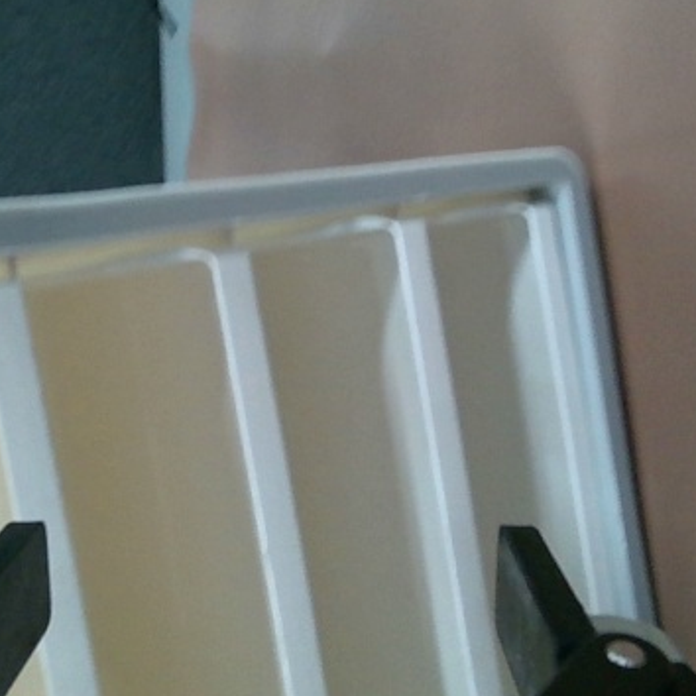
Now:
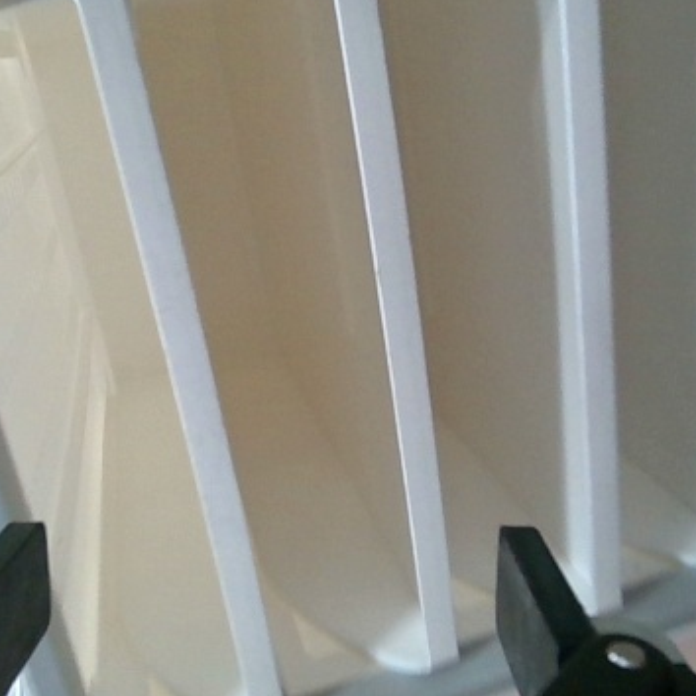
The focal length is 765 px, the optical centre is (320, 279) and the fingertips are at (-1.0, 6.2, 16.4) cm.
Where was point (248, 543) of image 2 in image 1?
out of view
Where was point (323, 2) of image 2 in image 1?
[201, 294]
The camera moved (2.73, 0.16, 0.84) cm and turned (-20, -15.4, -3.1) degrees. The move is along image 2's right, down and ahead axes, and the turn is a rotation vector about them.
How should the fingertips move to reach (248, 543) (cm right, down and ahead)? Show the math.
Match in image 1: out of view, so can't triangulate
Depth by eye ~ 24.3 cm
Right of the camera = (x - centre x) * depth / focal length = (248 - 320) * 24.3 / 765 = -2.3 cm
Down from the camera = (y - centre y) * depth / focal length = (543 - 279) * 24.3 / 765 = 8.4 cm
From the fingertips = (right, down, depth) - fingertips = (-2.3, 8.4, 24.3) - (-1.0, 6.2, 16.4) = (-1.3, 2.2, 7.9) cm
Would closing now pinch that exact spot? no
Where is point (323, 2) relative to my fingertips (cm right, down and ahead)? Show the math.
Match in image 1: (201, 294)
Lens distortion: small
With the camera's turn undone = (201, 294) rotated by (20, 15.4, 3.1) degrees = (416, 15)
Parallax in x = 416 - 323 = 93 px
Pixels from centre = 416 - 320 = 96 px
Depth = (focal length * move right - pixels from centre * move ahead) / parallax = (765 * 2.73 - 96 * 0.84) / 93 = (2088.45 - 80.64) / 93 = 2007.81 / 93 = 21.6 cm
Right of the camera = (x - centre x) * depth / focal length = (323 - 320) * 21.6 / 765 = 0.1 cm
Down from the camera = (y - centre y) * depth / focal length = (2 - 279) * 21.6 / 765 = -7.8 cm
From the fingertips = (right, down, depth) - fingertips = (0.1, -7.8, 21.6) - (-1.0, 6.2, 16.4) = (1.1, -14.0, 5.2) cm
Would closing now pinch that exact spot? no
